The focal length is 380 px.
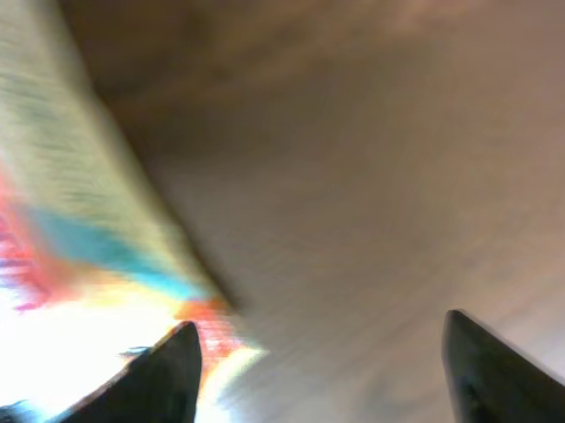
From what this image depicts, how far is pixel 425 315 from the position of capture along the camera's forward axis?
0.772 ft

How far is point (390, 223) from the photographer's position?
0.723 feet

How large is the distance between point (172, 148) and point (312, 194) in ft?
0.24

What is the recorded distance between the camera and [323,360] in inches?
8.29

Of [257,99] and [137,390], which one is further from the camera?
[257,99]

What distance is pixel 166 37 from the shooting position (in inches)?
6.65

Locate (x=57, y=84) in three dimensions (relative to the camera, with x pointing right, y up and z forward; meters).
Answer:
(-0.088, 0.050, 0.156)

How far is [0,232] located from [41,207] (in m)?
0.02

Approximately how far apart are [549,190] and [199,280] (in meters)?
0.26

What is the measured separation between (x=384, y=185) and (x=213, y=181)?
9.7cm

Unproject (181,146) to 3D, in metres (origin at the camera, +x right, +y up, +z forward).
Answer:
(-0.045, 0.029, 0.175)

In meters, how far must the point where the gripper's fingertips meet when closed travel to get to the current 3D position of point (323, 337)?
0.12

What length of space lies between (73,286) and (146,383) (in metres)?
0.11

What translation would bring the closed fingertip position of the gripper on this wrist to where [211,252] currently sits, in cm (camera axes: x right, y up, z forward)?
(-4.1, 1.5, 8.9)

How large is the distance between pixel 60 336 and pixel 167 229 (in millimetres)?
59

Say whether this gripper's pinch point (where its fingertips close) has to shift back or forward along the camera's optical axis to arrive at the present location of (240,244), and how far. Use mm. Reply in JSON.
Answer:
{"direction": "forward", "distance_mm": 94}

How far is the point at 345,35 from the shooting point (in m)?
0.20

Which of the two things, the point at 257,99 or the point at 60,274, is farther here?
the point at 257,99

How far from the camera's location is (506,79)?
0.25m

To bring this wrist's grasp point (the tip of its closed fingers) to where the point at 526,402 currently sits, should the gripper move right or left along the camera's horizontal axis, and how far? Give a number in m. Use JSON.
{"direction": "right", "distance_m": 0.030}

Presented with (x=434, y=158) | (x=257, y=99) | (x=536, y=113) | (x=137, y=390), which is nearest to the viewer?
(x=137, y=390)

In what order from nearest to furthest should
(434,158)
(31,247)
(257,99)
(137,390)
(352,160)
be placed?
(137,390) → (31,247) → (257,99) → (352,160) → (434,158)

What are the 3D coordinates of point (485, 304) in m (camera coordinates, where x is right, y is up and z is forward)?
(0.142, -0.065, 0.255)

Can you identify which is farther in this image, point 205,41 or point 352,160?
point 352,160

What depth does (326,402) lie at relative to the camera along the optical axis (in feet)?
0.70

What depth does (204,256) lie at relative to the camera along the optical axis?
183 millimetres

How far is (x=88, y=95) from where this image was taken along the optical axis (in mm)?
160
